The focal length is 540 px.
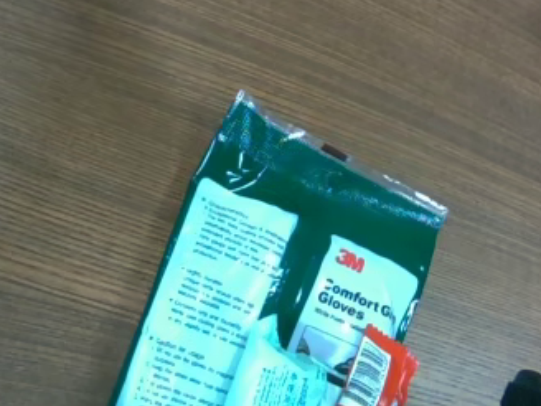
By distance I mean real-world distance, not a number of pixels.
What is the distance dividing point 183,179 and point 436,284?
157 millimetres

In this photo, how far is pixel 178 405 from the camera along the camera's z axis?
0.746 ft

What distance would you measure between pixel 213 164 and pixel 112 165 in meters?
0.047

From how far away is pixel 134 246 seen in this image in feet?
0.801

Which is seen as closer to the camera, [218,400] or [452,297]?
[218,400]

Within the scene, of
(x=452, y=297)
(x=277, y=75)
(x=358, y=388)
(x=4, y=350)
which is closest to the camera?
(x=4, y=350)

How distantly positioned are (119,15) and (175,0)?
0.101 ft

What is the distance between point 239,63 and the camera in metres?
0.281

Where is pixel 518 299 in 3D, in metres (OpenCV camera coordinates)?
(0.149, 0.058, 0.334)

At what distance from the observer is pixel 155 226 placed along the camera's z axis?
24.9 cm

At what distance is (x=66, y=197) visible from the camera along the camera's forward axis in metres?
0.235

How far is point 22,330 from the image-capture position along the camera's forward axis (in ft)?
0.718

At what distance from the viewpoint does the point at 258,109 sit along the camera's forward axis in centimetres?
27.3

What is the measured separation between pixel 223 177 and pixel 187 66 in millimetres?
61

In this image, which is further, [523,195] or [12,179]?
[523,195]

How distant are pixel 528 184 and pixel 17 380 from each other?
31.4cm

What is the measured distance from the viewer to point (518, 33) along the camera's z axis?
1.213ft

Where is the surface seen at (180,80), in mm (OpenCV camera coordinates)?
(-46, -61, 266)

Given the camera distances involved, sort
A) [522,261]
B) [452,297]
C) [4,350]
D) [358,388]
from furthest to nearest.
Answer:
[522,261]
[452,297]
[358,388]
[4,350]

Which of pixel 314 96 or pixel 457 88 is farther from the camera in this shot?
pixel 457 88

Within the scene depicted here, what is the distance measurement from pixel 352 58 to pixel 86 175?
164 mm

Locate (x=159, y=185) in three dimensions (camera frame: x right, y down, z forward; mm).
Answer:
(-54, -8, 253)

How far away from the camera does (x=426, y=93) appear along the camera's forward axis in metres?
0.330
